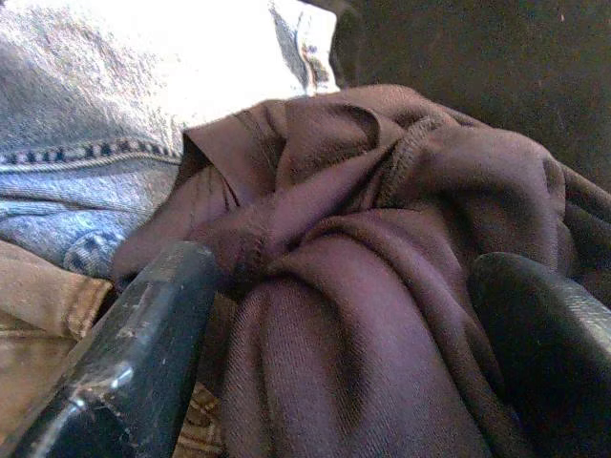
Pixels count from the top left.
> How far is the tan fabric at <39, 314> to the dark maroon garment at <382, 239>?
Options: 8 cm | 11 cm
11 cm
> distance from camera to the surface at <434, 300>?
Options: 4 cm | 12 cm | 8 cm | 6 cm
8 cm
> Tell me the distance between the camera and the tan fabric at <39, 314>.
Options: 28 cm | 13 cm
13 cm
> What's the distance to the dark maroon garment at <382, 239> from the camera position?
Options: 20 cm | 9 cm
9 cm
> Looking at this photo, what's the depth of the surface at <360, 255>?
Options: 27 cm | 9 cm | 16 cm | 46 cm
9 cm
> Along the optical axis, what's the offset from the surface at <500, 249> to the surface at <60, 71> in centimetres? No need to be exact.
6 cm.
